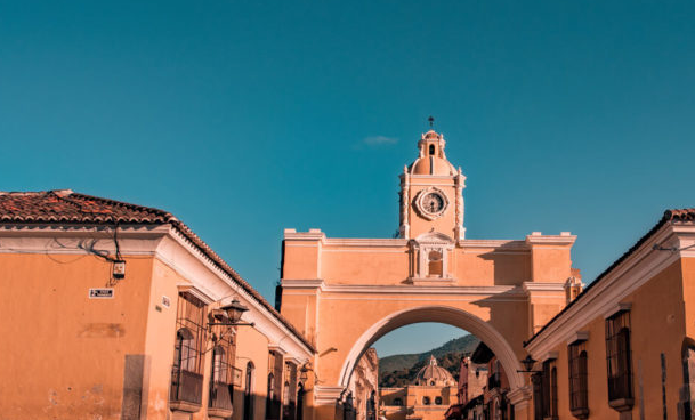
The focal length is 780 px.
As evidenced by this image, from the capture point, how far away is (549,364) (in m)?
24.0

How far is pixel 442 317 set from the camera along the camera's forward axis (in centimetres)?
3081

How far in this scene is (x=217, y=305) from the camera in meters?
16.1

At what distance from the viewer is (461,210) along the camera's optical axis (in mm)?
30368

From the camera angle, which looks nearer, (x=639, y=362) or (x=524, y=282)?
(x=639, y=362)

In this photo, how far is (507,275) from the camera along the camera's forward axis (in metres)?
29.3

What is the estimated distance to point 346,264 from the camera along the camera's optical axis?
29.8 metres

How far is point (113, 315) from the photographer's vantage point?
12.0 meters

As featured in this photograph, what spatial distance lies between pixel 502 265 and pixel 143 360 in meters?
19.7

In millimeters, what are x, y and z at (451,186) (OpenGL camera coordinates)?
(4155, 933, -31042)

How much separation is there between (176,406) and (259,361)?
24.1ft

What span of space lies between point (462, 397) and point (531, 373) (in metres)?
32.0

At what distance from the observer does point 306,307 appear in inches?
1126

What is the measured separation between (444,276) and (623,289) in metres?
14.0

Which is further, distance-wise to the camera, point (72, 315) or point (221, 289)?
point (221, 289)

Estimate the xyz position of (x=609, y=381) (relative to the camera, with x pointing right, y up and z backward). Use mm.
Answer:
(5587, -3653, -15981)

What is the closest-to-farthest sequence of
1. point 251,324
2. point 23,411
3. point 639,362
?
point 23,411 < point 639,362 < point 251,324

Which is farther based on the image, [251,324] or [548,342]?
[548,342]

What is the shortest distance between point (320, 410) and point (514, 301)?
8.23m

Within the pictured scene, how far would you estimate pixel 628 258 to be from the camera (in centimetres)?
1414

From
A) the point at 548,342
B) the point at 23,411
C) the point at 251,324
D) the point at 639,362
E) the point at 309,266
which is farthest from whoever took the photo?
the point at 309,266

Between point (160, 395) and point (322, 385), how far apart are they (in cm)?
1671

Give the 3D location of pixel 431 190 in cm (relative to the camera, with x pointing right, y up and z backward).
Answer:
(334, 78, -3073)
